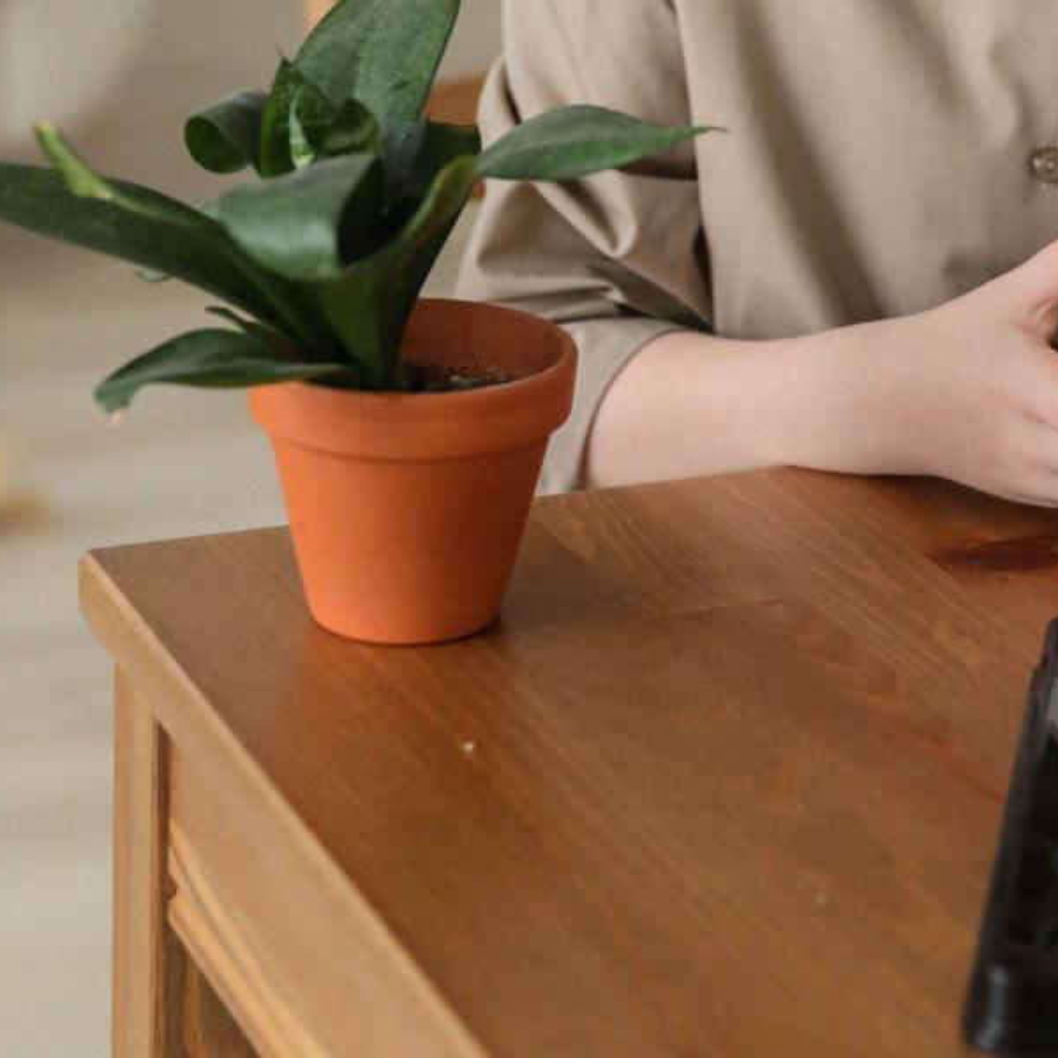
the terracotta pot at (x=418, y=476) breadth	12 centimeters
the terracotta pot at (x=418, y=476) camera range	116 centimeters
